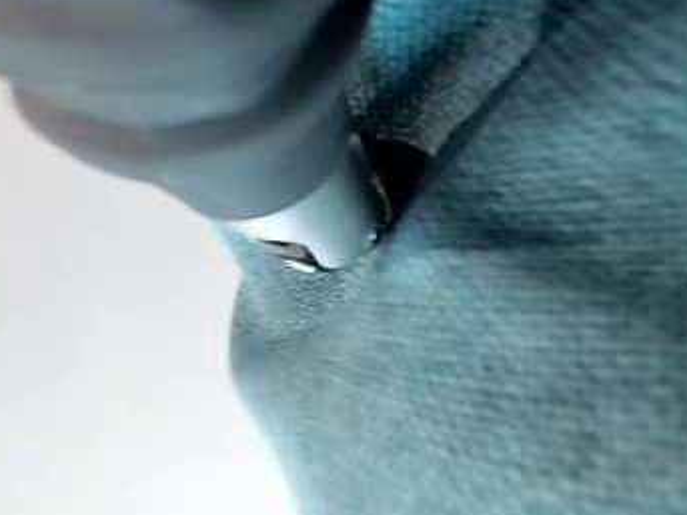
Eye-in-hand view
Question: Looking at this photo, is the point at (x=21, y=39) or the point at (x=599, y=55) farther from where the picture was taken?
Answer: The point at (x=599, y=55) is deeper.

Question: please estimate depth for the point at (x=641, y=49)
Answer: 4 in or so.

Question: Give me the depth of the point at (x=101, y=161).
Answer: 3 in.

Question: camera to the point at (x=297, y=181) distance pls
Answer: It's roughly 4 in from the lens.

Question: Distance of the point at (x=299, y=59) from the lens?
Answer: Looks like 3 in.

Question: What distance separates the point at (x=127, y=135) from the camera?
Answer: About 3 in from the camera.

